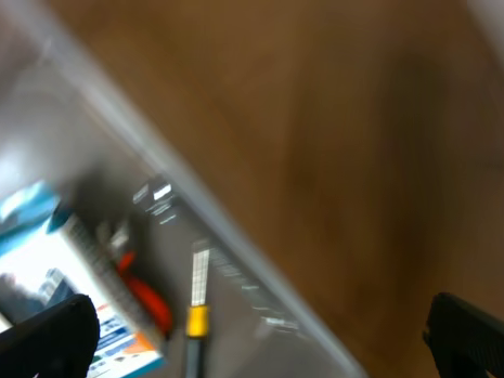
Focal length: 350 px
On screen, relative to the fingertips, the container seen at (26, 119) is higher.
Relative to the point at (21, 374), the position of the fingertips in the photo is higher.
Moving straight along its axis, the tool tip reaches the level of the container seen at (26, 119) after 7.5 inches.
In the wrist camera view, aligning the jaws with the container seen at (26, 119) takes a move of 6.9 inches to the left and 0.5 inches up.
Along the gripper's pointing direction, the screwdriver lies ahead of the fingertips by 6.4 inches.
